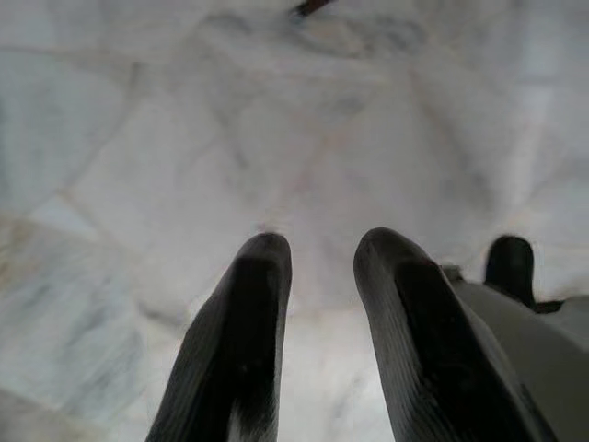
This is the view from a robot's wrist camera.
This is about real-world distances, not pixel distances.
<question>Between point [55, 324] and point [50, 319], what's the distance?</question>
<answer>1.8cm.</answer>
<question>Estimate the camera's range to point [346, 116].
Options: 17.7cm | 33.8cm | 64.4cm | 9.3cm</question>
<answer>64.4cm</answer>
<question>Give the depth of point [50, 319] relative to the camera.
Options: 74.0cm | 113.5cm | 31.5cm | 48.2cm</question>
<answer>74.0cm</answer>
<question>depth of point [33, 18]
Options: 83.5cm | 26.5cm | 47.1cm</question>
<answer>83.5cm</answer>
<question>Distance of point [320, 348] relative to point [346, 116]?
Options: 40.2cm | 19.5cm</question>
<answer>40.2cm</answer>
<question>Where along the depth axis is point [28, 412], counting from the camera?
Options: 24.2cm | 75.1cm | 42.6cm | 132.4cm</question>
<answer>75.1cm</answer>
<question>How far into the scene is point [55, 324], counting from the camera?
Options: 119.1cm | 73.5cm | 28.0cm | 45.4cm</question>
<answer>73.5cm</answer>
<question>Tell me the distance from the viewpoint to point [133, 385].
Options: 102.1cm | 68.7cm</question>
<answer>68.7cm</answer>
